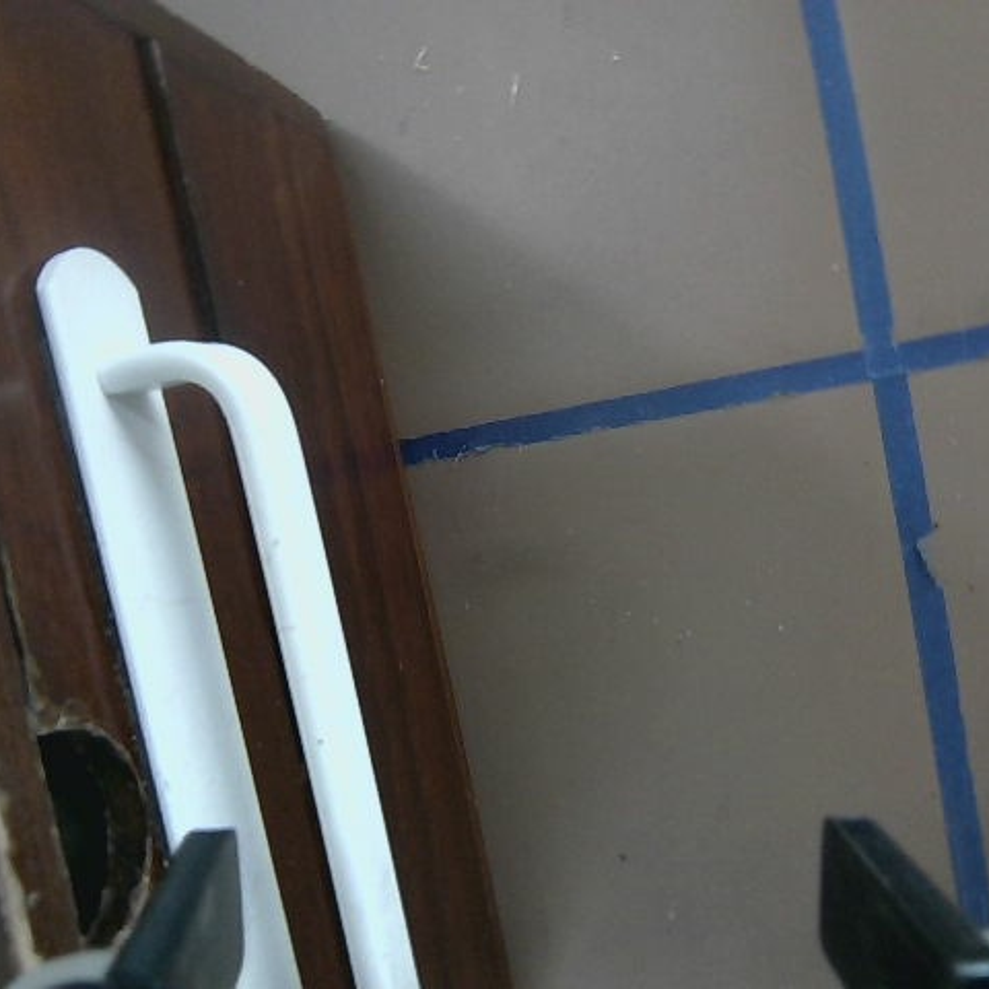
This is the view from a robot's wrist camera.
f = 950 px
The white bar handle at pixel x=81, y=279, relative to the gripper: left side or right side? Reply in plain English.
The white bar handle at pixel x=81, y=279 is positioned to the gripper's left.

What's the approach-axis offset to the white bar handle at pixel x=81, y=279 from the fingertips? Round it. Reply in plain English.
Looking down the gripper's axis, the fingertips are behind the white bar handle at pixel x=81, y=279 by 0.03 meters.

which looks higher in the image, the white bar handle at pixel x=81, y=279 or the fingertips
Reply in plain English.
The white bar handle at pixel x=81, y=279 is higher in the image.

